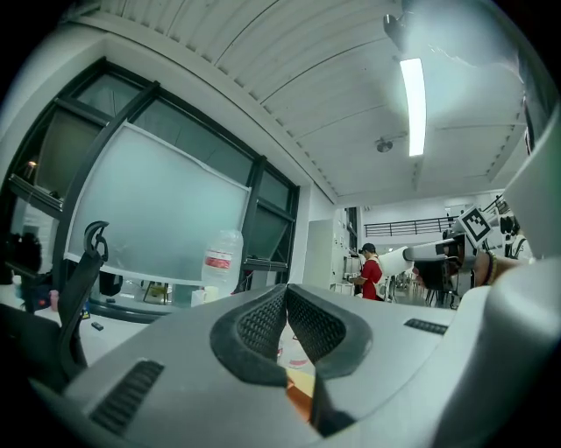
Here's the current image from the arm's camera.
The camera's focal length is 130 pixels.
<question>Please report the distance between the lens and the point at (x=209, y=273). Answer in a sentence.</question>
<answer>The camera depth at the point at (x=209, y=273) is 0.77 m.</answer>
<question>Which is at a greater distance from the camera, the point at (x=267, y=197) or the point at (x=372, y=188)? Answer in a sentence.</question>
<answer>Between the point at (x=267, y=197) and the point at (x=372, y=188), the greater distance from the camera belongs to the point at (x=372, y=188).</answer>
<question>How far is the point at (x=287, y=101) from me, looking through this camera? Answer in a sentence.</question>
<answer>In this image, the depth of the point at (x=287, y=101) is roughly 1.26 m.</answer>
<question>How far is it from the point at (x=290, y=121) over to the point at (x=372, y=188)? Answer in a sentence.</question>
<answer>The estimated distance from the point at (x=372, y=188) to the point at (x=290, y=121) is 2.31 m.</answer>
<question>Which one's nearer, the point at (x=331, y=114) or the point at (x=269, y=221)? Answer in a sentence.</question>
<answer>Comparing how far the point at (x=331, y=114) and the point at (x=269, y=221) are from the camera, the nearer is the point at (x=331, y=114).</answer>
